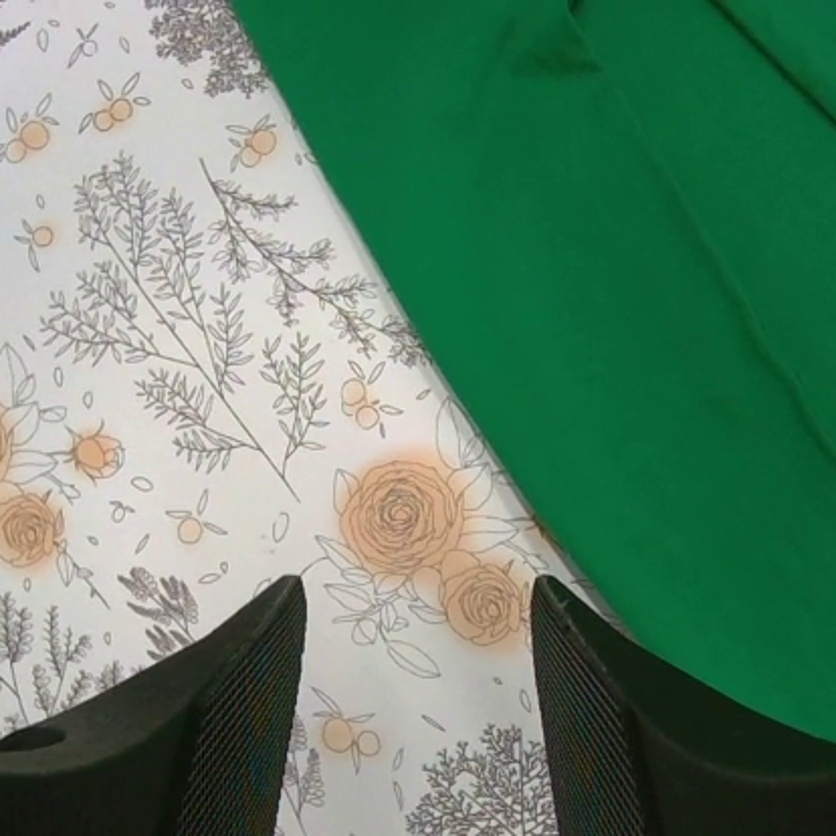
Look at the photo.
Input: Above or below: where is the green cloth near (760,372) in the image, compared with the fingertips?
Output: above
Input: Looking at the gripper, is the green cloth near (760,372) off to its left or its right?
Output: right
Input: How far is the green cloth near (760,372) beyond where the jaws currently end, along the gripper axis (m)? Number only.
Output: 0.119
